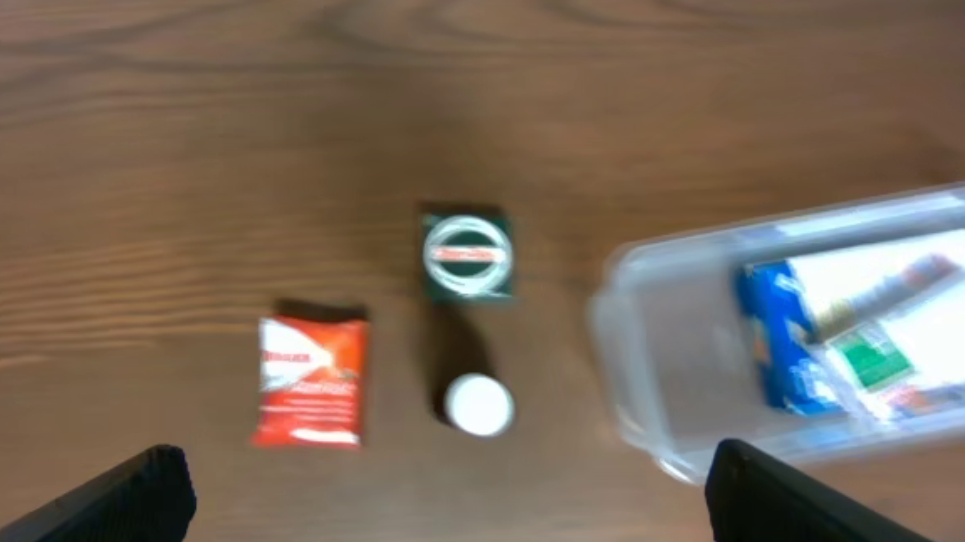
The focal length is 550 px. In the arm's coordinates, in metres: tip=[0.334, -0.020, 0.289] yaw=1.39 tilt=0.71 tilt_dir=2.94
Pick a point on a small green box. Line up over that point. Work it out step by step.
Small green box: at (467, 252)
Where the gripper would land: (425, 434)
Offset right in the image ≈ 0.027 m
Offset up in the image ≈ 0.125 m
Image right, in the arm's axes = (cos(yaw), sin(yaw)) = (cos(1.39), sin(1.39)) = (0.180, 0.984)
Image up, in the arm's axes = (-sin(yaw), cos(yaw)) = (-0.984, 0.180)
Move = offset right × image right + offset up × image up = 0.027 × (0.180, 0.984) + 0.125 × (-0.984, 0.180) = (-0.118, 0.049) m
New position = tip + move = (0.334, -0.020) + (-0.118, 0.049) = (0.216, 0.029) m
Length of the move = √((-0.118)² + 0.049²) = 0.128 m
Lined up before the move (within 0.02 m)? 0.128 ≥ 0.02, so no
